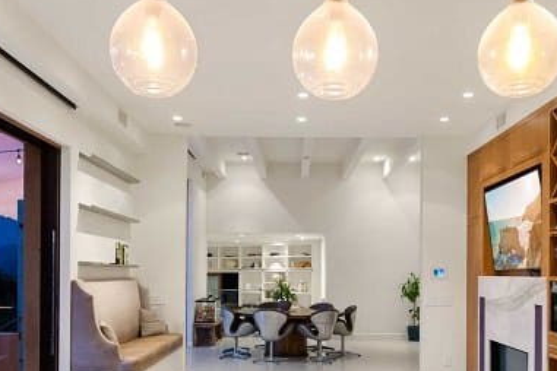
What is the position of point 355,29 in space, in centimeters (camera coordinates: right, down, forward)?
(28, -56, 216)

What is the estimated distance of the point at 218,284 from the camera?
497 inches

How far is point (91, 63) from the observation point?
5.18 meters

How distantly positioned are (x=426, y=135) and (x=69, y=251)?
15.6 feet

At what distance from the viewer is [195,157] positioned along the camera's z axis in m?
10.3

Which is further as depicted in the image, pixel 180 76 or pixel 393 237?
pixel 393 237

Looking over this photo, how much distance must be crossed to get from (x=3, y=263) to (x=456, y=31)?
9778 mm

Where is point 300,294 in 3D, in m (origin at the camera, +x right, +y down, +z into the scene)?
(0.49, 2.46, 12.53)

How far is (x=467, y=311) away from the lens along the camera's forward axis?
24.3 ft

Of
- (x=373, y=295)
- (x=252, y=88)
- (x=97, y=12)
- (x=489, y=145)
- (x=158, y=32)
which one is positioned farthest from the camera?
(x=373, y=295)

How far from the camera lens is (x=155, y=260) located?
7.57m

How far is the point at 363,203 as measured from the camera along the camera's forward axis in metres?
12.7

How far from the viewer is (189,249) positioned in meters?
10.8

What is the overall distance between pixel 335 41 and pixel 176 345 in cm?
574

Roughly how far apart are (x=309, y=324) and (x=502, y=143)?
449cm

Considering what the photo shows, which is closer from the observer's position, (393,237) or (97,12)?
(97,12)

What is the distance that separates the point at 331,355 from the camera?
9409mm

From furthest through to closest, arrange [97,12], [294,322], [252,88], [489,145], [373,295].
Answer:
[373,295]
[294,322]
[489,145]
[252,88]
[97,12]

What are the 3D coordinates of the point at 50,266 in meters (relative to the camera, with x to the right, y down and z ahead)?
(-2.19, 0.79, 5.39)

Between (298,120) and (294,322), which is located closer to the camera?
(298,120)

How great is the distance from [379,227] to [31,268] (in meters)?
8.61

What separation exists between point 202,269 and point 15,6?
8.11 metres

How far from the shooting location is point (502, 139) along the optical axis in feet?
21.4
